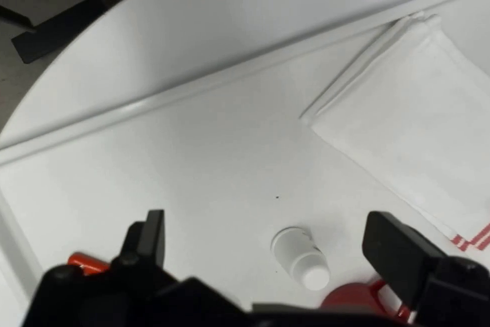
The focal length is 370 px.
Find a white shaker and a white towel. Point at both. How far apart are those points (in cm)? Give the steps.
White shaker: pixel (301, 259), depth ~ 36.1 cm
White towel: pixel (412, 113), depth ~ 38.3 cm
Gap across the image ~ 19.1 cm
Depth gap = 38.3 - 36.1 = 2.2 cm
Total distance = sqrt(gap across the image**2 + depth gap**2) = sqrt(19.1**2 + 2.2**2) = 19.2 cm
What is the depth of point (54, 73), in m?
0.365
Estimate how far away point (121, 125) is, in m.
0.379
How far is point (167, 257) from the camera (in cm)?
42.7
